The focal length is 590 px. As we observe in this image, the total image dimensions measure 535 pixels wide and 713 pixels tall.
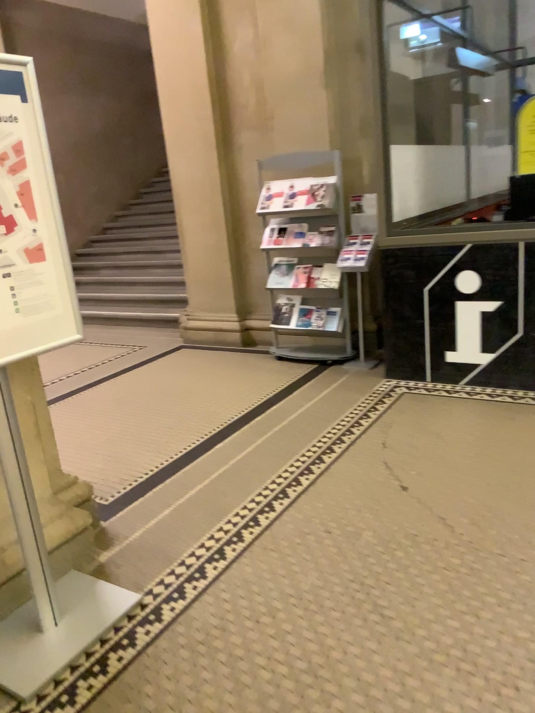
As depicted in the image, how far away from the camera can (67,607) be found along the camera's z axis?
205 cm

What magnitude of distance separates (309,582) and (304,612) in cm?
16

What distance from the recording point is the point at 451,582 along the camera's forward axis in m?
2.03

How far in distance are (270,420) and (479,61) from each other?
3.02 m

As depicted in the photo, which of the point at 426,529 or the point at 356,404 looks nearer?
the point at 426,529

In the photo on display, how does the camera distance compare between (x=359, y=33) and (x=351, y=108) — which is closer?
(x=359, y=33)

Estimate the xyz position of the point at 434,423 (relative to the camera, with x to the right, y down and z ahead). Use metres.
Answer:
(0.95, 0.42, 3.35)

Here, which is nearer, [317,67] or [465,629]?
[465,629]

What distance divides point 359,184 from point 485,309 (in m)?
1.60

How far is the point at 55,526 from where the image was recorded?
2.19m

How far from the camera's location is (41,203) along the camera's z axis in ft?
5.87

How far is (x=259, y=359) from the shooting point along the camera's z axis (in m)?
4.94

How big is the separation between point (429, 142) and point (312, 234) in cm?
133

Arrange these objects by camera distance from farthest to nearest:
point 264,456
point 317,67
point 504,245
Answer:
point 317,67 > point 504,245 > point 264,456

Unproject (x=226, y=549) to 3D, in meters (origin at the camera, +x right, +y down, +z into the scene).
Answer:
(-0.16, 0.80, 2.37)

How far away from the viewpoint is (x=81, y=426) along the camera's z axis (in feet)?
12.6

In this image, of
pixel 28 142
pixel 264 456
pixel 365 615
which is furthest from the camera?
pixel 264 456

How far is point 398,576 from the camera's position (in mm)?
2092

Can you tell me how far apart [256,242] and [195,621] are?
3.49 m

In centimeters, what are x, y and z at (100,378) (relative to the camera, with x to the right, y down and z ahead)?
(-136, 25, 484)

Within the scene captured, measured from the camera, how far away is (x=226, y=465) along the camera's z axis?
10.2ft

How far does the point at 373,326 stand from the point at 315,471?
186 cm

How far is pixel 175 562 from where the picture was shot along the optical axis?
2.30m
